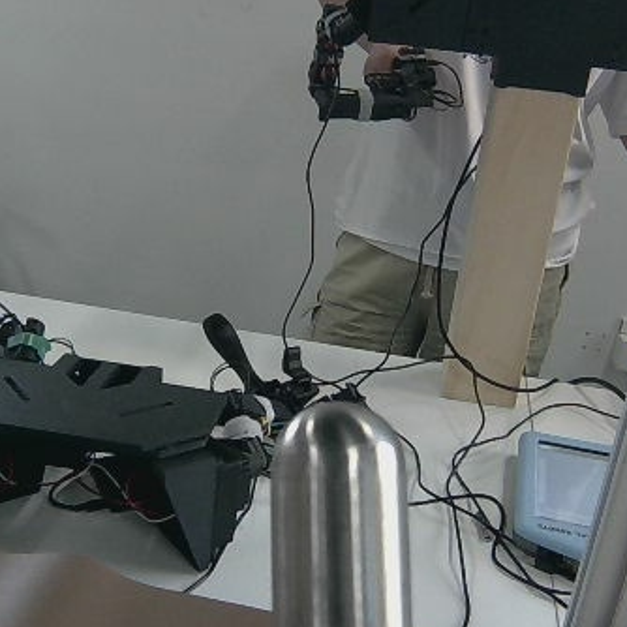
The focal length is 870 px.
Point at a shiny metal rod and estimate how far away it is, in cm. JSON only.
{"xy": [342, 571], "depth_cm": 12.7}
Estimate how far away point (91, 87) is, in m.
2.404
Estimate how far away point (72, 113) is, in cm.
244.1
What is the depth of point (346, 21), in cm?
104.6
